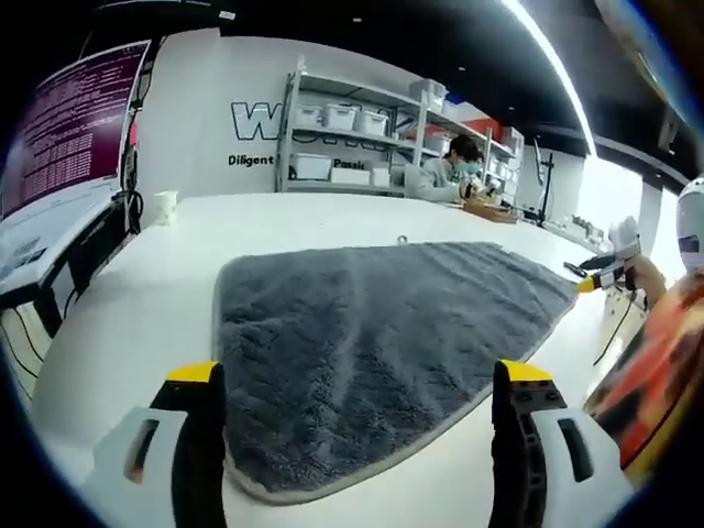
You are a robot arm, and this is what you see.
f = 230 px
**In this picture, how far from the camera is pixel (453, 202) (m)? Answer in a sentence.**
That's 1.44 m.

**depth from camera for pixel (298, 278)
[m] Answer in a sentence.**
The depth is 0.29 m.

**Which has more distance from the camera: pixel (322, 134) or pixel (539, 287)? Answer in a sentence.**
My answer is pixel (322, 134).

**Could you estimate how far pixel (332, 157) is from the camera (m)? Tell me briefly.**
Roughly 2.70 m.

